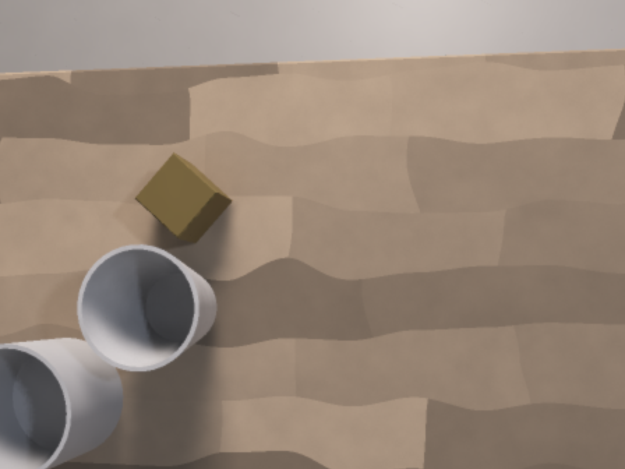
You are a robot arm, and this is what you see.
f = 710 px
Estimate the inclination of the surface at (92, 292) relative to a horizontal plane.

81 deg

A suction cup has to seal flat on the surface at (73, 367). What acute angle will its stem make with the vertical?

90 deg

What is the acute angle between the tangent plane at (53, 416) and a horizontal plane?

0 deg

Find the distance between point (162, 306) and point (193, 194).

3.7 inches

